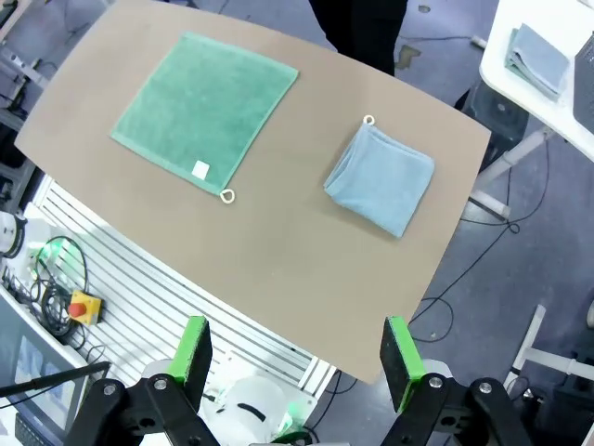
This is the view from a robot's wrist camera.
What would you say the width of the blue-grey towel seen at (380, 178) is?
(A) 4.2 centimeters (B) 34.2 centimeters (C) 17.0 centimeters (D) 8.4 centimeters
(C)
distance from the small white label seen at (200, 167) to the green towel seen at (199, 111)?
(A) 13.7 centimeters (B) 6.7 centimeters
(A)
